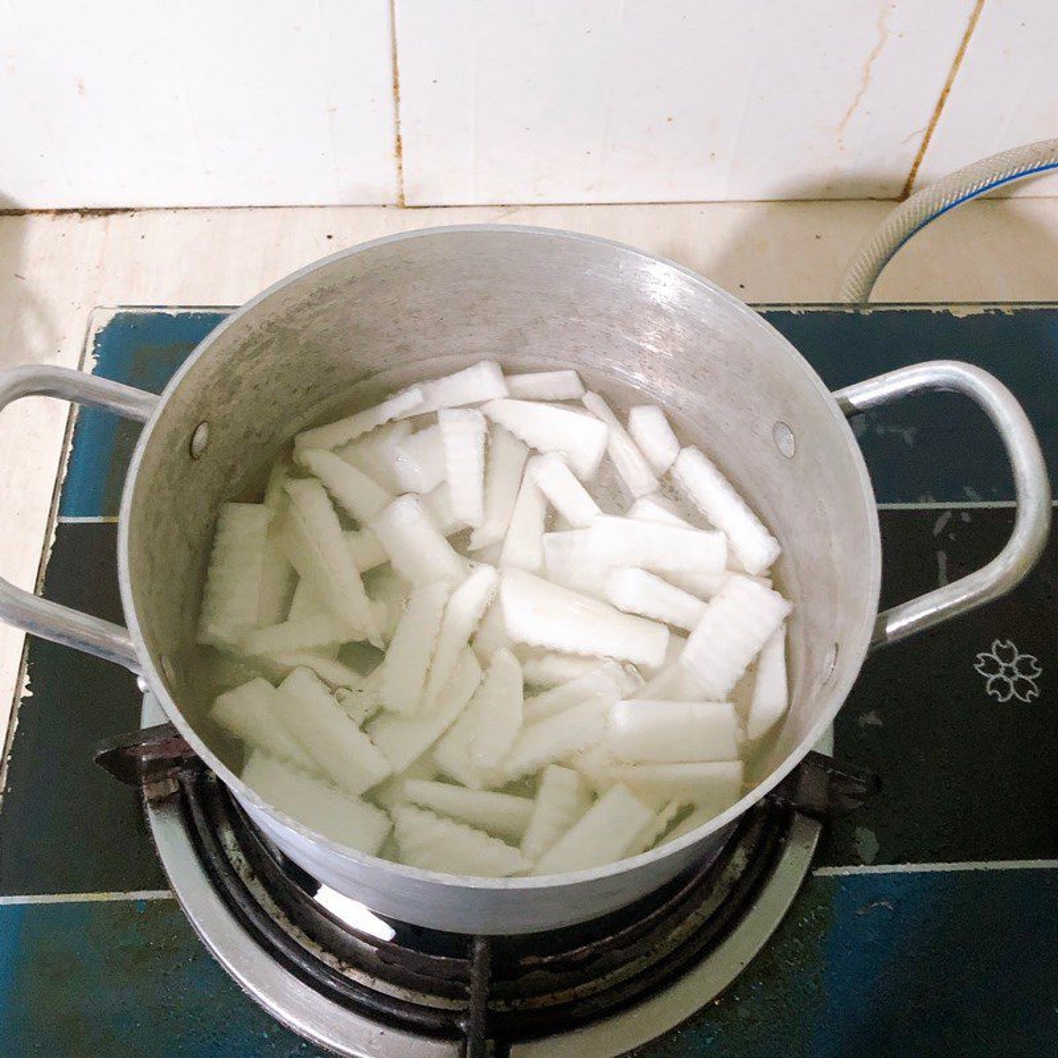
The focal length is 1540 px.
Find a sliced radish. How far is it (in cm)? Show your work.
Position in the image: (575, 622)
Edge pixels: (500, 597), (664, 651)
Size in the image = √((664 − 500)² + (651 − 597)²) = 173 px
True size ≈ 5.8 cm
Depth = focal length × true size / size in the image = 1540 × 5.8 / 173 = 51.6 cm
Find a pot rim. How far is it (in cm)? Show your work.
Position in the image: (541, 880)
Edge pixels: (118, 530), (869, 626)
Size in the image = √((869 − 118)² + (626 − 530)²) = 757 px
True size ≈ 19.7 cm
Depth = focal length × true size / size in the image = 1540 × 19.7 / 757 = 40.1 cm
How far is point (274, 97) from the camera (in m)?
0.641
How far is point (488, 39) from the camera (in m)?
0.618
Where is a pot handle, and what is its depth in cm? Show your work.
Position in the image: (1024, 489)
Edge pixels: (955, 360), (976, 606)
Size in the image = √((976 − 955)² + (606 − 360)²) = 247 px
True size ≈ 6.9 cm
Depth = focal length × true size / size in the image = 1540 × 6.9 / 247 = 43.0 cm
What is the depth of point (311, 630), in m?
0.521
